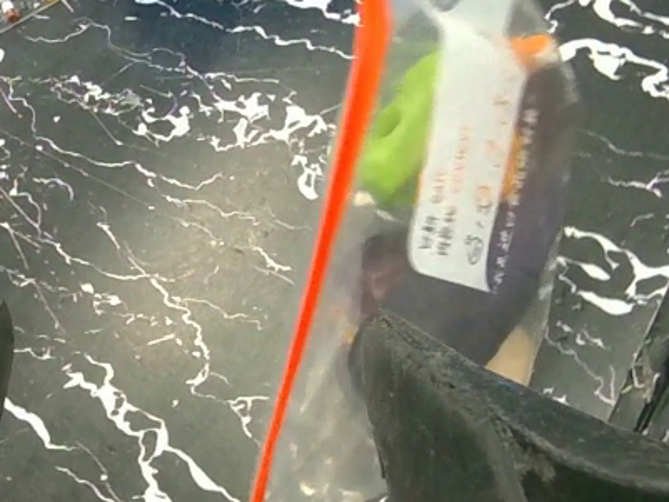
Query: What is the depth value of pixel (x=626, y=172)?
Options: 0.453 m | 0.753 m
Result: 0.453 m
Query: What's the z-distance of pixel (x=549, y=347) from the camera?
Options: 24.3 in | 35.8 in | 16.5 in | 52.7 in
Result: 16.5 in
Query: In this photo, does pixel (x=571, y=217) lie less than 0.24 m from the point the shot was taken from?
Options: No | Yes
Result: No
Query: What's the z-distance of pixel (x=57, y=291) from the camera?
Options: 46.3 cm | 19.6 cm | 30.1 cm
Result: 46.3 cm
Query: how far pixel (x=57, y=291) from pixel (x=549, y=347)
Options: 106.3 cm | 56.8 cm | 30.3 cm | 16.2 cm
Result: 30.3 cm
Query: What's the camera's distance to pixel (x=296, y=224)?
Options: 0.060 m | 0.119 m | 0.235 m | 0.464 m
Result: 0.464 m
